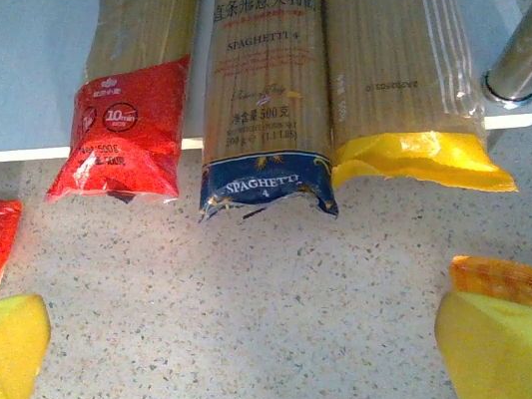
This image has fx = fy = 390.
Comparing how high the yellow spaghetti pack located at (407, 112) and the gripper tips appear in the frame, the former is higher.
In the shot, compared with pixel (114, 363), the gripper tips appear higher.
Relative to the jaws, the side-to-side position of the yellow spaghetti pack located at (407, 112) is 8.8 cm to the right.
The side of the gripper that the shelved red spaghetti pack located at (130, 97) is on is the left.
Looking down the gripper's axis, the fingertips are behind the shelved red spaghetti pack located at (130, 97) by 16.7 cm.
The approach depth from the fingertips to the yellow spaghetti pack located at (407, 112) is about 12.7 cm.
